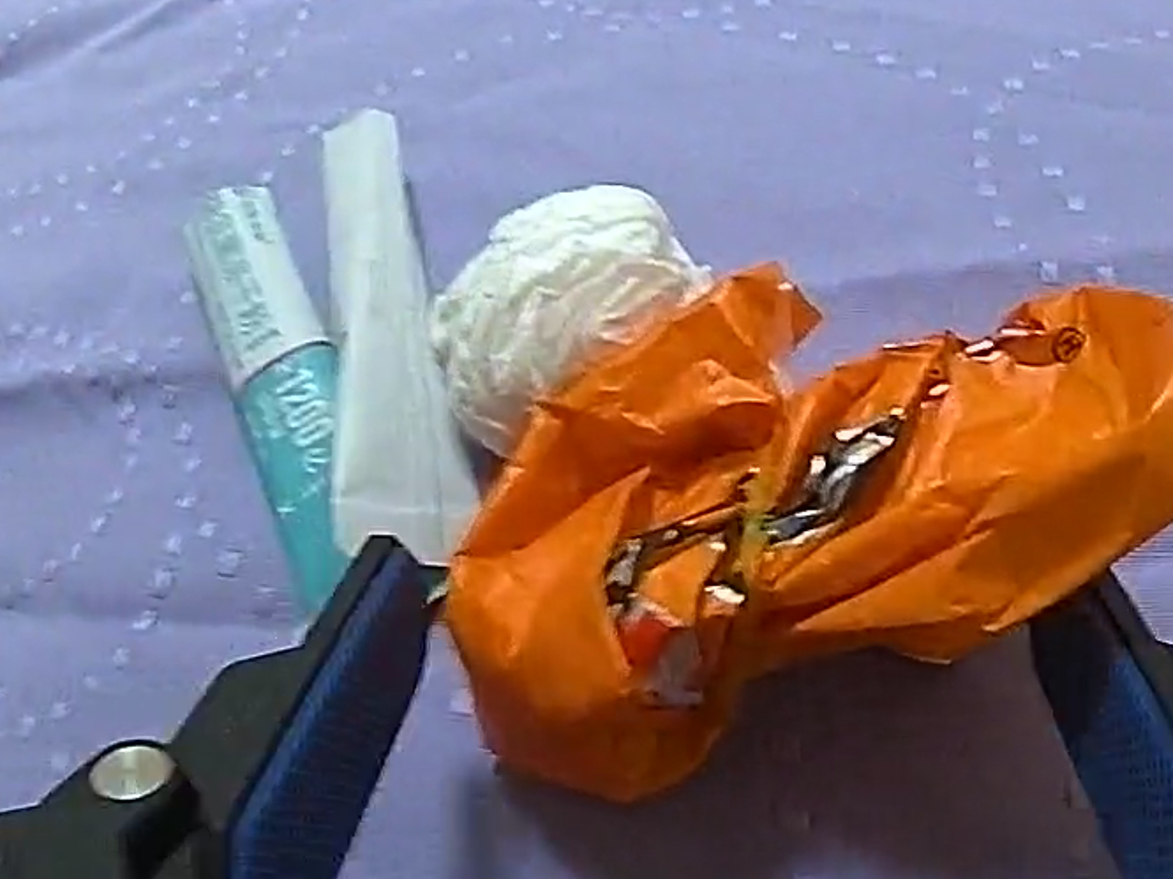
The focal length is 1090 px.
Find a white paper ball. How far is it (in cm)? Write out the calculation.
Position in the image: (561, 300)
Endpoints: (444, 386), (660, 206)
Apparent span = sqrt((660 - 444)^2 + (386 - 206)^2) = 281 px
Physical span: about 3.7 cm
Distance from the camera = focal length * physical span / apparent span = 1090 * 3.7 / 281 = 14.4 cm
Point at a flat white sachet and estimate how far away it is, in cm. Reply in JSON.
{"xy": [385, 345], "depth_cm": 16.0}
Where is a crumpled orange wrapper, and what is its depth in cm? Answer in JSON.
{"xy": [819, 535], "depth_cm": 10.3}
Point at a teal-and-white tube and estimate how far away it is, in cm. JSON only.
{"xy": [270, 359], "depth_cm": 16.5}
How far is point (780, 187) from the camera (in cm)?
19.0
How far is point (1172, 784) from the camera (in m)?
0.076
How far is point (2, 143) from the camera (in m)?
0.237
